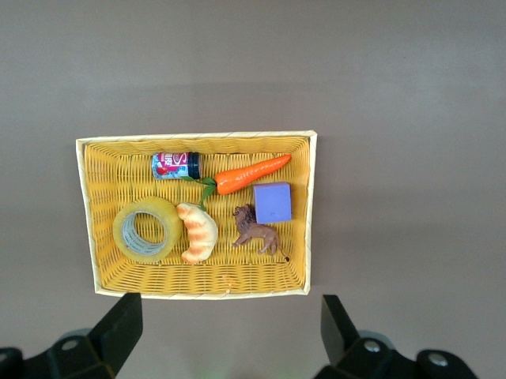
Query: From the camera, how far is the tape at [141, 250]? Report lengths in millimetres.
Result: It's about 551 millimetres away.
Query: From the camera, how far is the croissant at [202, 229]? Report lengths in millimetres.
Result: It's about 541 millimetres away.
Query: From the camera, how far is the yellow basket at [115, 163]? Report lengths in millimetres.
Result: It's about 559 millimetres away.
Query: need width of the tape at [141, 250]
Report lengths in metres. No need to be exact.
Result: It's about 0.12 metres across.
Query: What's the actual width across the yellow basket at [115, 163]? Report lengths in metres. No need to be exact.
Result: The yellow basket at [115, 163]: about 0.38 metres.
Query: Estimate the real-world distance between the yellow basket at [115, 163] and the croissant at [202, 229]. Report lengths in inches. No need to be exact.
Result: 8 inches
